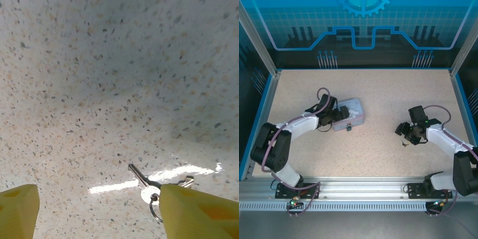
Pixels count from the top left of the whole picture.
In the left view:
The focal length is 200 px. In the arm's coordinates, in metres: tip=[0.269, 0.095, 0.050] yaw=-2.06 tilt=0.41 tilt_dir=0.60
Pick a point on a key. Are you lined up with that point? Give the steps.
Key: pixel (140, 180)
Spot straight below the gripper: (121, 157)
Error right in the picture: about 0.014 m
Error up in the picture: about -0.016 m
Picture right, in the arm's axes = (cos(yaw), sin(yaw)) = (cos(-2.06), sin(-2.06)) = (-0.470, -0.883)
Picture up, in the arm's axes = (-sin(yaw), cos(yaw)) = (0.883, -0.470)
Move = error right * picture right + error up * picture up = 0.014 * (-0.470, -0.883) + (-0.016) * (0.883, -0.470) = (-0.021, -0.005) m
New position = tip + move = (0.269, 0.095) + (-0.021, -0.005) = (0.248, 0.090) m
Length of the move = sqrt((-0.021)^2 + (-0.005)^2) = 0.022 m
Lined up (within 0.02 m)? 0.022 >= 0.02, so no
